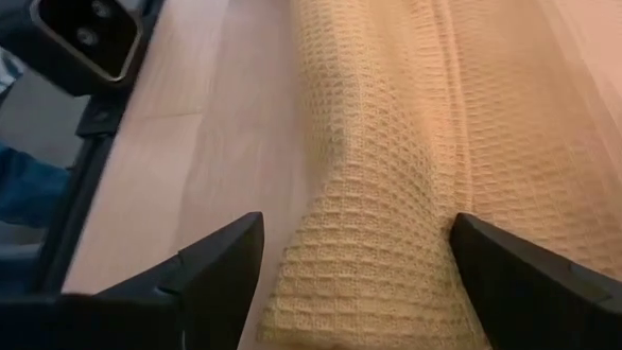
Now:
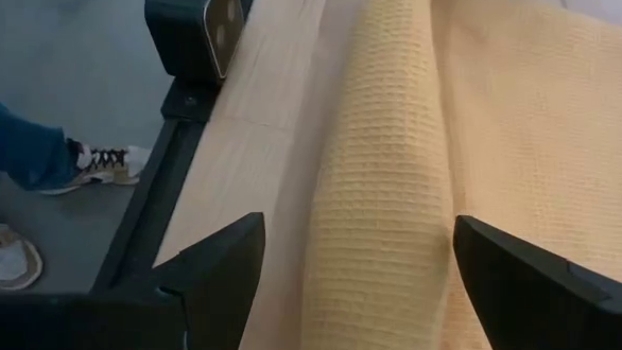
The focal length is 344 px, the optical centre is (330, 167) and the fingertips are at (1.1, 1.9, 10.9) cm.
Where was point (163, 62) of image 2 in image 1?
[58, 84]
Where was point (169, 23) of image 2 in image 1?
[17, 36]
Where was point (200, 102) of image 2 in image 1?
[111, 113]
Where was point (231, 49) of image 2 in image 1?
[125, 46]
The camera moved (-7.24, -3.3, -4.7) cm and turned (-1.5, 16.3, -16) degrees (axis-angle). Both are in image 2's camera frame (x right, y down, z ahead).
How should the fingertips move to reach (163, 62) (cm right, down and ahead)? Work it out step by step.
Match in image 1: (58, 84)
Lens distortion: small
Corrected for the turn = (58, 84) rotated by (1.5, -16.3, 16) degrees = (-104, -69)
Disparity in x = -104 − 163 = -267 px
Pixels from centre = -104 − 330 = -434 px
Depth = (focal length × move right − pixels from centre × move ahead) / disparity = (344 × (-7.24) − (-434) × (-4.7)) / (-267) = (-2490.56 − 2039.8) / (-267) = -4530.36 / (-267) = 17.0 cm
Right of the camera = (x − centre x) × depth / focal length = (163 − 330) × 17.0 / 344 = -8.3 cm
Down from the camera = (y − centre y) × depth / focal length = (62 − 167) × 17.0 / 344 = -5.2 cm
From the fingertips = (right, down, depth) − fingertips = (-8.3, -5.2, 17.0) − (1.1, 1.9, 10.9) = (-9.4, -7.1, 6.1) cm
Between the fingers? no
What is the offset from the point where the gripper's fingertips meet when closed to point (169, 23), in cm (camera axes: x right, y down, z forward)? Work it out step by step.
Match in image 1: (17, 36)
Lens distortion: small
Corrected for the turn = (17, 36) rotated by (1.5, -16.3, 16) degrees = (-158, -160)
Disparity in x = -158 − 169 = -327 px
Pixels from centre = -158 − 330 = -488 px
Depth = (focal length × move right − pixels from centre × move ahead) / disparity = (344 × (-7.24) − (-488) × (-4.7)) / (-327) = (-2490.56 − 2293.6) / (-327) = -4784.16 / (-327) = 14.6 cm
Right of the camera = (x − centre x) × depth / focal length = (169 − 330) × 14.6 / 344 = -6.8 cm
Down from the camera = (y − centre y) × depth / focal length = (23 − 167) × 14.6 / 344 = -6.1 cm
From the fingertips = (right, down, depth) − fingertips = (-6.8, -6.1, 14.6) − (1.1, 1.9, 10.9) = (-7.9, -8.0, 3.7) cm
Between the fingers? no
